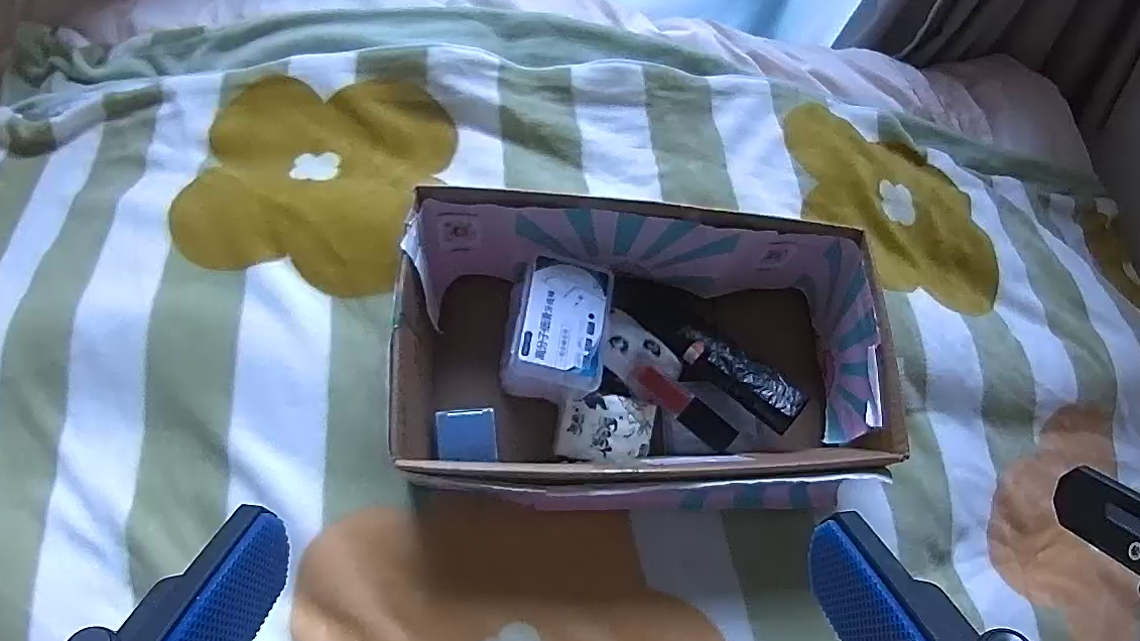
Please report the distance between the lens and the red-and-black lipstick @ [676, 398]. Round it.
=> ~16 in
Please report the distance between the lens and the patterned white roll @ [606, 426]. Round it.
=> ~16 in
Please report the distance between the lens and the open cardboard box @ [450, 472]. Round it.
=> ~13 in
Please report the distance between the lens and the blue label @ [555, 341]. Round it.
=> ~15 in
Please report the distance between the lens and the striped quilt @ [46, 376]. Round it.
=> ~14 in
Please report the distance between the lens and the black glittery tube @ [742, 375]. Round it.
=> ~16 in
